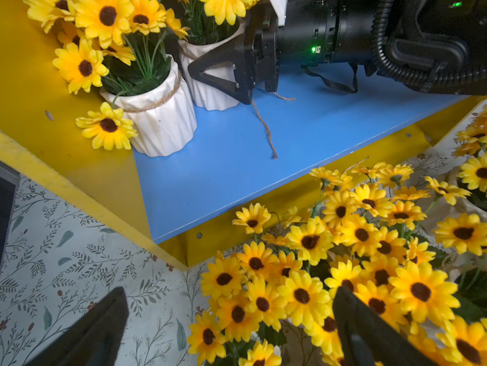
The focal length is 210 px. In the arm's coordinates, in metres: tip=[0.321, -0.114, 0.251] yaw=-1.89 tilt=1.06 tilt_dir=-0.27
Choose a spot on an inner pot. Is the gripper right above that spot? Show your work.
Inner pot: pixel (211, 93)
Spot straight below the gripper: (240, 311)
Error right in the image ≈ -0.028 m
Error up in the image ≈ 0.227 m
Image right, in the arm's axes = (cos(yaw), sin(yaw)) = (cos(-1.89), sin(-1.89)) = (-0.314, -0.949)
Image up, in the arm's axes = (-sin(yaw), cos(yaw)) = (0.949, -0.314)
Move = error right × image right + error up × image up = -0.028 × (-0.314, -0.949) + 0.227 × (0.949, -0.314) = (0.224, -0.045) m
Goal = tip + move = (0.321, -0.114) + (0.224, -0.045) = (0.545, -0.159) m
Length of the move = √(0.224² + (-0.045)²) = 0.228 m
Lined up (within 0.02 m)? 0.228 ≥ 0.02, so no
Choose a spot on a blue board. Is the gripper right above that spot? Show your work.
Blue board: pixel (237, 172)
Spot straight below the gripper: (240, 311)
Error right in the image ≈ 0.002 m
Error up in the image ≈ 0.129 m
Image right, in the arm's axes = (cos(yaw), sin(yaw)) = (cos(-1.89), sin(-1.89)) = (-0.314, -0.949)
Image up, in the arm's axes = (-sin(yaw), cos(yaw)) = (0.949, -0.314)
Move = error right × image right + error up × image up = 0.002 × (-0.314, -0.949) + 0.129 × (0.949, -0.314) = (0.122, -0.042) m
Goal = tip + move = (0.321, -0.114) + (0.122, -0.042) = (0.443, -0.156) m
Length of the move = √(0.122² + (-0.042)²) = 0.129 m
Lined up (within 0.02 m)? 0.129 ≥ 0.02, so no
